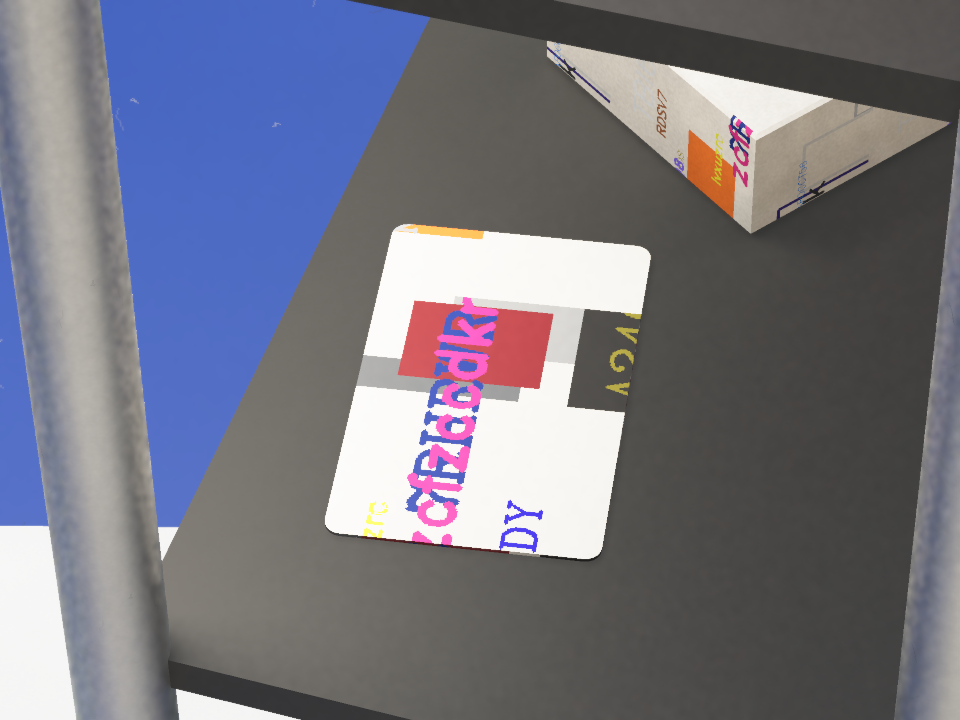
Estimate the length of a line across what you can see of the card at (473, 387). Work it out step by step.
True size ≈ 5.4 cm
Edge pixels: (360, 369), (624, 413)
Size in the image = sqrt((624 - 360)^2 + (413 - 369)^2) = 268 px
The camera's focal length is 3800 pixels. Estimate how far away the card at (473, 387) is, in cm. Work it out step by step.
Depth = focal length * true size / size in the image = 3800 * 5.4 / 268 = 76.6 cm
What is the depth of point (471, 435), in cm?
75.0
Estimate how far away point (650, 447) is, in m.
0.748
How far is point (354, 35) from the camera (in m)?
1.124
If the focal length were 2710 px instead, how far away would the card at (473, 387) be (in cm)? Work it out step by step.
Depth = focal length * true size / size in the image = 2710 * 5.4 / 268 = 54.6 cm
